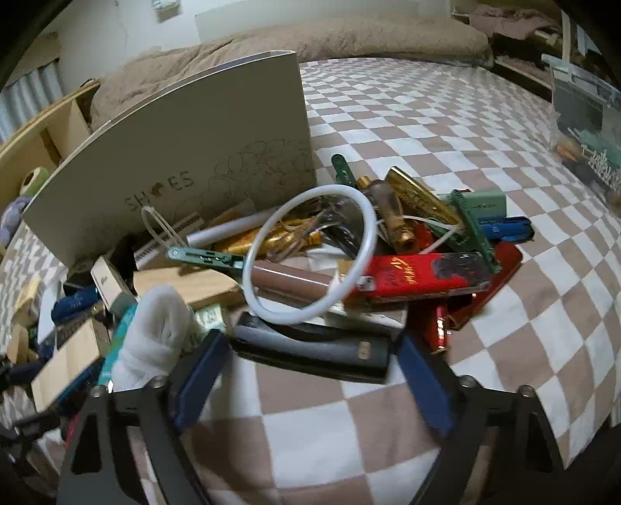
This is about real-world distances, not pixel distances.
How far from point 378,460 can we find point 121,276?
0.21 meters

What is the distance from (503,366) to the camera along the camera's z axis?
0.09 metres

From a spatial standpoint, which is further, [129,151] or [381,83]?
[381,83]

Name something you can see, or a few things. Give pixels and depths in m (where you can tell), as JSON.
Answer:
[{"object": "black flat case", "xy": [311, 352], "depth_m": 0.103}, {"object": "white ring", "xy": [311, 253]}]

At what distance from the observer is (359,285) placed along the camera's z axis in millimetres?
99

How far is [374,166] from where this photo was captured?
201mm

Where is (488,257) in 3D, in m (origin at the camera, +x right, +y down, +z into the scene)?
(0.092, -0.005, 0.101)

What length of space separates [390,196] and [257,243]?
83 millimetres

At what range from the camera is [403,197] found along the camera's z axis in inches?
5.79

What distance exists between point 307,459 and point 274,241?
0.401 feet

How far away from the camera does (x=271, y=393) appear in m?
0.10

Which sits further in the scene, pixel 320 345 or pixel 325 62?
pixel 325 62

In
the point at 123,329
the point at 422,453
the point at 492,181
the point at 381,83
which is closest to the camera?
the point at 422,453

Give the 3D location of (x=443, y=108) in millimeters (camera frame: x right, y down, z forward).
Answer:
(224, -273, 299)

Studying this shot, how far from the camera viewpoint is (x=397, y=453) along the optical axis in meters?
0.07

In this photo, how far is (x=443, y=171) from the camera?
0.620 ft

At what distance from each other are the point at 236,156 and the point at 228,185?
2.5 centimetres

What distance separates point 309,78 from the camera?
48.7 centimetres
